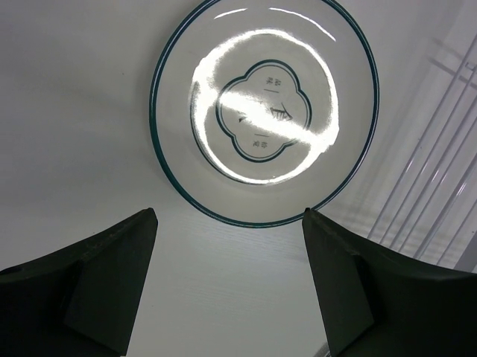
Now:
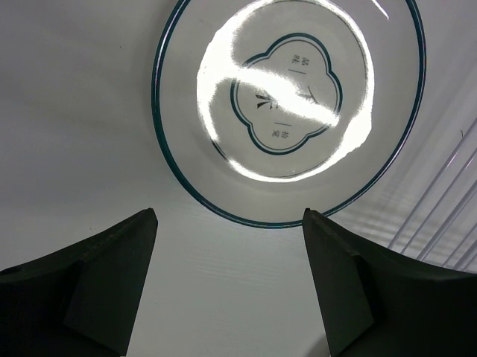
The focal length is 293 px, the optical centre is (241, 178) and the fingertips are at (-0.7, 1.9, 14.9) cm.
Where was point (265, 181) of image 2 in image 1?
[249, 185]
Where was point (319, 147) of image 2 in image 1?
[294, 155]
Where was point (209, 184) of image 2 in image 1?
[199, 189]
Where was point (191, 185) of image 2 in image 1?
[183, 188]
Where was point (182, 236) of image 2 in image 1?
[175, 237]
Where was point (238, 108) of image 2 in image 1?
[223, 122]
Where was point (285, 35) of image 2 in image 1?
[260, 61]
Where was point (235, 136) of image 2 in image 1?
[221, 146]
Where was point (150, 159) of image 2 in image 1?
[147, 166]
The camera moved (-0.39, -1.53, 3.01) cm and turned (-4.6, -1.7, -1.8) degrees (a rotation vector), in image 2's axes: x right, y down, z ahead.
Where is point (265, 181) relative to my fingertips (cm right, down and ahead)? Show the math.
Match in image 1: (249, 185)
Lens distortion: small
Without the rotation = (249, 185) rotated by (4.6, 1.7, 1.8) degrees = (258, 162)
Parallax in y = 162 - 181 = -19 px
Pixels from centre = 162 - 178 = -16 px
Depth = (focal length * move down - pixels from centre * move ahead) / parallax = (293 * (-1.53) - (-16) * 3.01) / (-19) = (-448.29 - (-48.16)) / (-19) = -400.13 / (-19) = 21.1 cm
Right of the camera = (x - centre x) * depth / focal length = (265 - 241) * 21.1 / 293 = 1.7 cm
Down from the camera = (y - centre y) * depth / focal length = (181 - 178) * 21.1 / 293 = 0.2 cm
Offset = (right, down, depth) - fingertips = (1.7, 0.2, 21.1) - (-0.7, 1.9, 14.9) = (2.4, -1.7, 6.2) cm
Between the fingers? no
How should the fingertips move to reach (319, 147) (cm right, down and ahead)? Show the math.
Match in image 1: (294, 155)
Lens distortion: small
Without the rotation = (294, 155) rotated by (4.6, 1.7, 1.8) degrees = (305, 133)
Parallax in x = 305 - 319 = -14 px
Pixels from centre = 305 - 241 = 64 px
Depth = (focal length * move right - pixels from centre * move ahead) / parallax = (293 * (-0.39) - 64 * 3.01) / (-14) = (-114.27 - 192.64) / (-14) = -306.91 / (-14) = 21.9 cm
Right of the camera = (x - centre x) * depth / focal length = (319 - 241) * 21.9 / 293 = 5.8 cm
Down from the camera = (y - centre y) * depth / focal length = (147 - 178) * 21.9 / 293 = -2.3 cm
Offset = (right, down, depth) - fingertips = (5.8, -2.3, 21.9) - (-0.7, 1.9, 14.9) = (6.5, -4.2, 7.0) cm
Between the fingers? no
